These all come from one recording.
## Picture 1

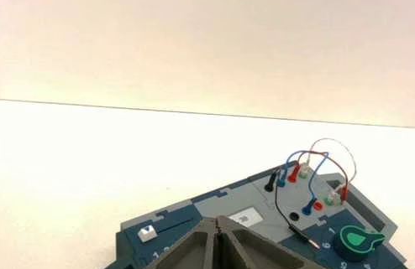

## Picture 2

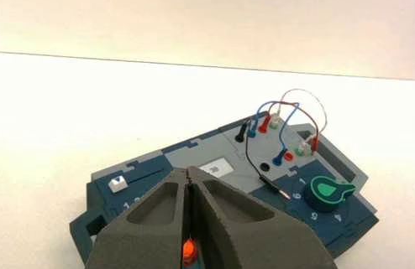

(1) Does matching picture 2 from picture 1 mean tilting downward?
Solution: yes
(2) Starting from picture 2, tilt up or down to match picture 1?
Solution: up
